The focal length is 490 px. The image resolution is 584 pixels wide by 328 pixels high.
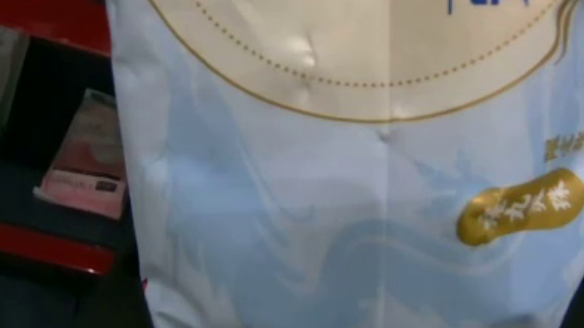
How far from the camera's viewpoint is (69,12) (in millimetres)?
375

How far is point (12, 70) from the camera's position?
2.367 ft

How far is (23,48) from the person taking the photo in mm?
728

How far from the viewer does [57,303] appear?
989 mm

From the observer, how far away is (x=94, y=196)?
2.301ft

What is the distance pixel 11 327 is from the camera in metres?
0.953

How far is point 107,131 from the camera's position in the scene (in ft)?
2.498

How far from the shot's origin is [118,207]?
0.692 m
